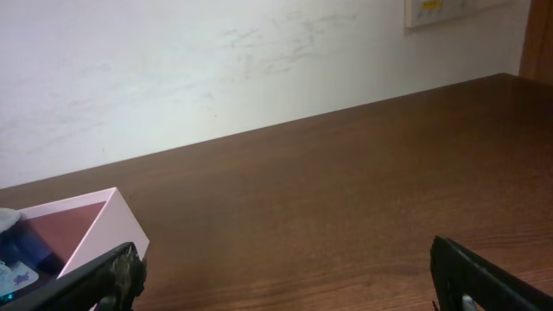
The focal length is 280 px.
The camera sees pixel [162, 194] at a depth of 475 millimetres.
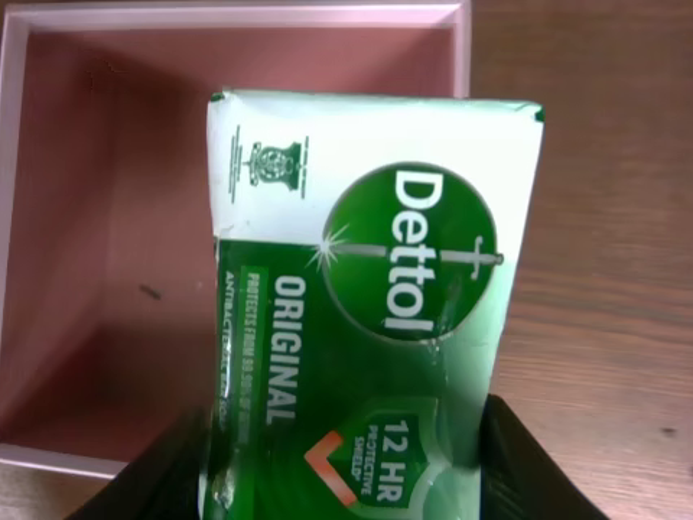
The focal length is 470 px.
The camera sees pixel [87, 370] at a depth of 263 millimetres.
